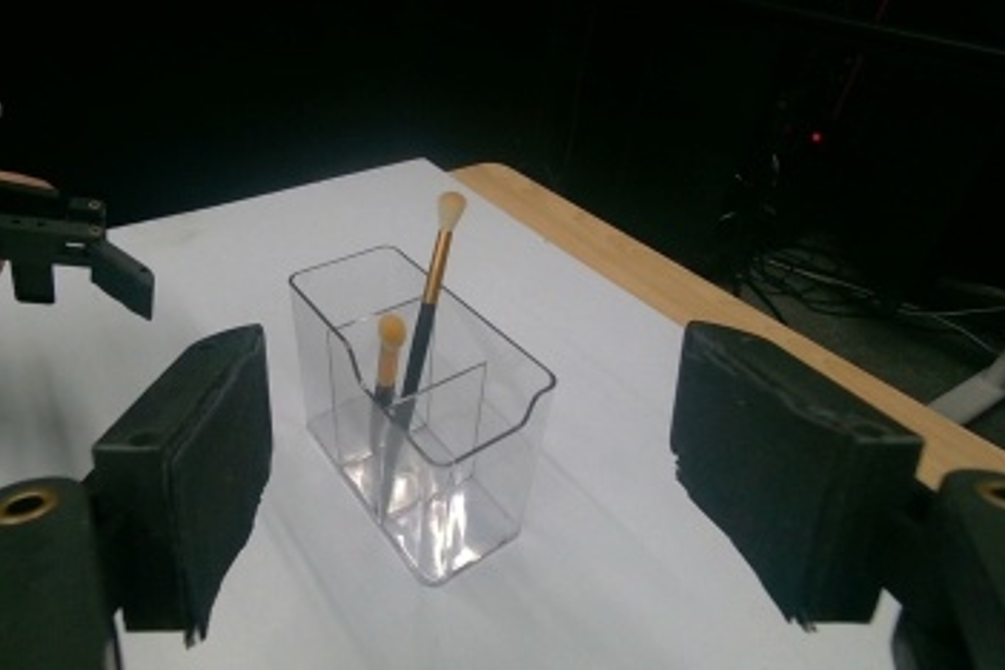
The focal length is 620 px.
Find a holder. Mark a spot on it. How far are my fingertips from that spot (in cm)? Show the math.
Where the fingertips would meet: at (468, 363), depth ≈ 11.2 cm
Holder: at (430, 413), depth ≈ 28.2 cm
Ahead = object depth - fingertip depth = 28.2 - 11.2 = 17.0 cm
Right of the fingertips ≈ -0.4 cm
Down from the fingertips ≈ 3.3 cm
Straight-line distance = sqrt(ahead^2 + right^2 + down^2) = sqrt(17.0^2 + (-0.4)^2 + 3.3^2) = 17.3 cm
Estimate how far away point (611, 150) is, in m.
1.663
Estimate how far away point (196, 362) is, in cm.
8.3
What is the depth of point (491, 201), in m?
0.641
